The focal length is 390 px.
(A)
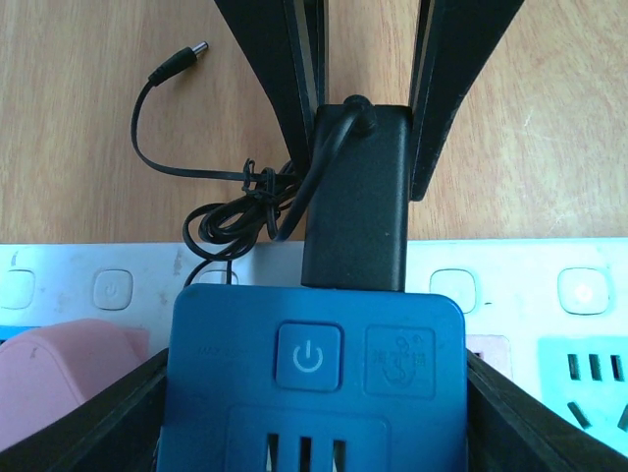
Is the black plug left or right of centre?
left
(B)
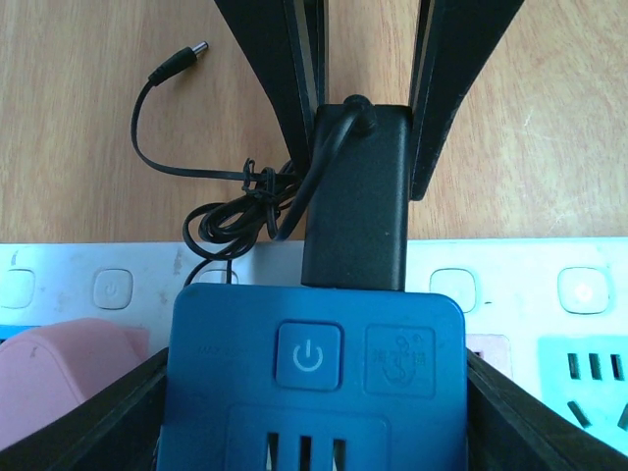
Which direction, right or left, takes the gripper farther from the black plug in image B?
right
